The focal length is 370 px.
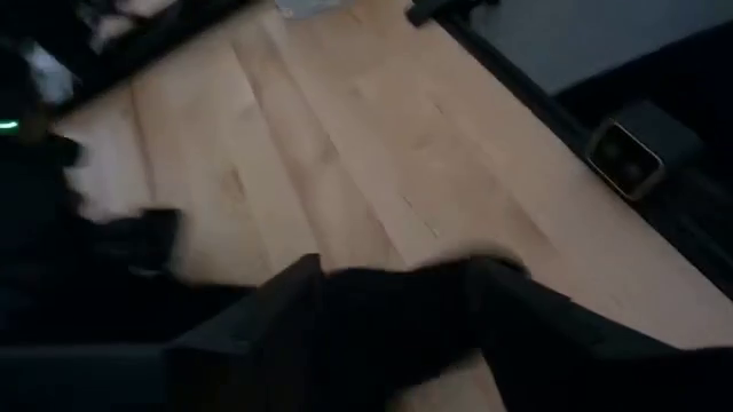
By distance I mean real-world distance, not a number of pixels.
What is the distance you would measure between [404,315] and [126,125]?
0.40 metres

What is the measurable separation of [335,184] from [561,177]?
176 millimetres

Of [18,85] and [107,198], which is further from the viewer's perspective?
[107,198]

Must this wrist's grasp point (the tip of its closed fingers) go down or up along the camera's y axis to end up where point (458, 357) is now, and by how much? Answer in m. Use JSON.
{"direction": "down", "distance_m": 0.073}

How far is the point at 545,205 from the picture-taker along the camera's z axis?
26.3 cm

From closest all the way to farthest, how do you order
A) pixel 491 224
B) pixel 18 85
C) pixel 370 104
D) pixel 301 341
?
pixel 301 341 → pixel 18 85 → pixel 491 224 → pixel 370 104

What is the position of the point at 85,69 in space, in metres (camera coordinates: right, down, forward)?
(-0.340, -0.168, 0.439)

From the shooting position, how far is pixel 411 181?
0.30m

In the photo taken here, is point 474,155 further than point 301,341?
Yes

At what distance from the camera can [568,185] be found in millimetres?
264

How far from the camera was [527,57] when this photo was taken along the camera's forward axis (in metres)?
0.32

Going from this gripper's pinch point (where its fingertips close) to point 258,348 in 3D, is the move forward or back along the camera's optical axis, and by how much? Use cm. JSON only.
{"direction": "back", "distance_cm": 5.2}

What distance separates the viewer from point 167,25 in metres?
0.46

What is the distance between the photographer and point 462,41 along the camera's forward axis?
348mm

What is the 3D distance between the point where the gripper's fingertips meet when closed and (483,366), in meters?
0.15

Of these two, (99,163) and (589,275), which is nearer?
(589,275)

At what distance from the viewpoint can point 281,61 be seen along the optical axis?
405 millimetres

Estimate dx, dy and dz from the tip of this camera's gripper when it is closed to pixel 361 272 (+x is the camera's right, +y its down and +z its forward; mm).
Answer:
(-16, 27, 159)

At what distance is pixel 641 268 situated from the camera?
23.0 centimetres

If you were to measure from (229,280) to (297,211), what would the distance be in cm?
7.9

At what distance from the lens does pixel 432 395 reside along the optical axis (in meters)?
0.23

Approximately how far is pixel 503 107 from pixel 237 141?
0.824ft

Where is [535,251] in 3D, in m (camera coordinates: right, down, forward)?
(0.113, 0.028, 0.251)

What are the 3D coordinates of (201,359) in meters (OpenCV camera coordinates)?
(-0.018, 0.016, 0.039)

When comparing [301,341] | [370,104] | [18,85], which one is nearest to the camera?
[301,341]

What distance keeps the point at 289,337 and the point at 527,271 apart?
21.5 cm

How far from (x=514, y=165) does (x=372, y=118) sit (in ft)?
0.43
